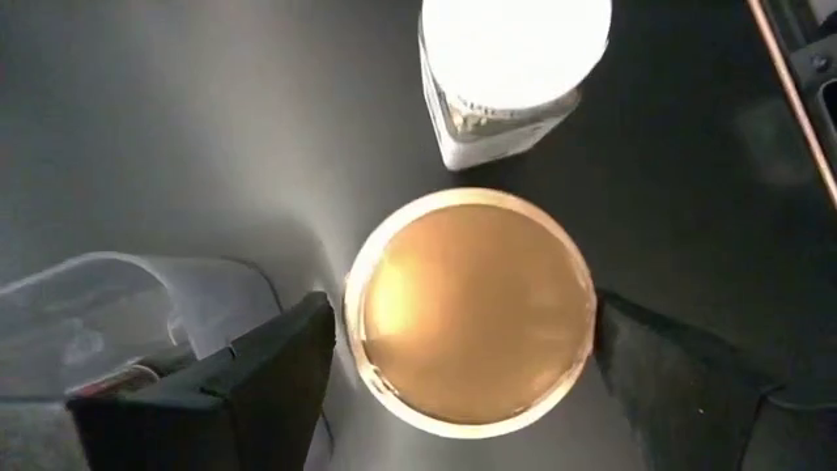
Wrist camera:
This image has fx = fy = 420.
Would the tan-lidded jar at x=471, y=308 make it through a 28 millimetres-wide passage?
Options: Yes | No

No

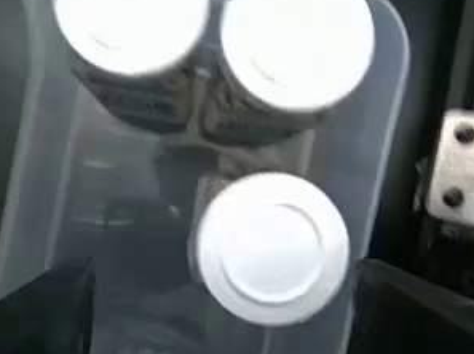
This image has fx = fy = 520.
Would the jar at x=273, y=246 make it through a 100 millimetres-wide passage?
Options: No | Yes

Yes

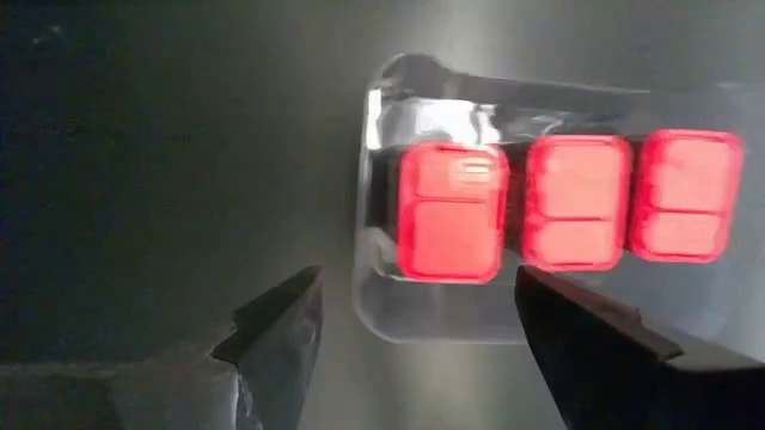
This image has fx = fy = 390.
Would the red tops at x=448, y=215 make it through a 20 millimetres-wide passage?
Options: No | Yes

No

